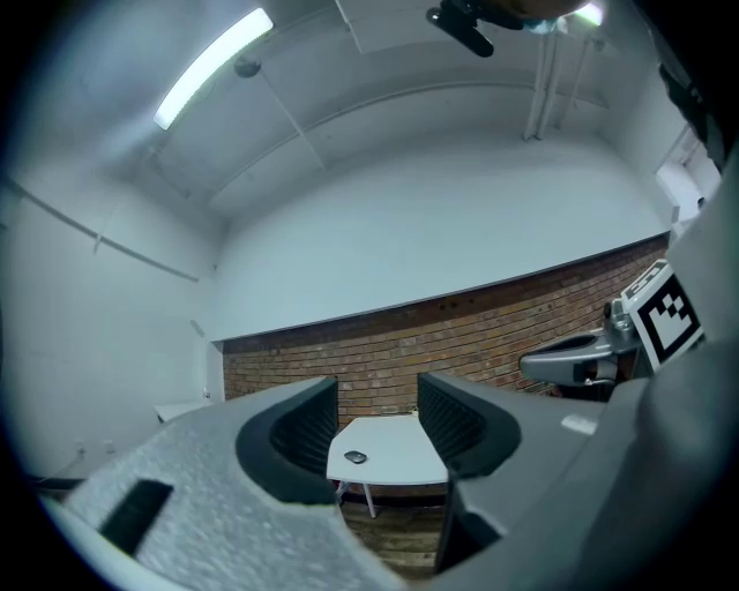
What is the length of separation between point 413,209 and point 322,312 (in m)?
0.971

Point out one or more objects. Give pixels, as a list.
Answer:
- mouse (355,458)

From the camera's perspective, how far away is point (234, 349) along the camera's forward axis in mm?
1504

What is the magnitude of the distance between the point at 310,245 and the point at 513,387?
175.1cm

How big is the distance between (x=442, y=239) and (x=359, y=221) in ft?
2.070

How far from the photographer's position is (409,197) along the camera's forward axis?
1.208m

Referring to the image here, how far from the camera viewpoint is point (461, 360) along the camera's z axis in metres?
0.946

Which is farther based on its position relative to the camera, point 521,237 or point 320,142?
point 320,142

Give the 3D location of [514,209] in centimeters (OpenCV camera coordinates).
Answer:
(98.7, -58.8, 95.0)

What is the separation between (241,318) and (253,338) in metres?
0.230

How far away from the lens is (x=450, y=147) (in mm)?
1249

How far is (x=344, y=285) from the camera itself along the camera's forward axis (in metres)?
1.155

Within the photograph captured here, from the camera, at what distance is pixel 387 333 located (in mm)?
1126

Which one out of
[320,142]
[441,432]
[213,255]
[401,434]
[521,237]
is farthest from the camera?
[213,255]

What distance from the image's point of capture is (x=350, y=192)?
4.607ft

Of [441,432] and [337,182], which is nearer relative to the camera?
[441,432]

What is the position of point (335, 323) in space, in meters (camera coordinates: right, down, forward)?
(-0.275, 0.223, 1.251)

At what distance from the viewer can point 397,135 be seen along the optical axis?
1.416 meters
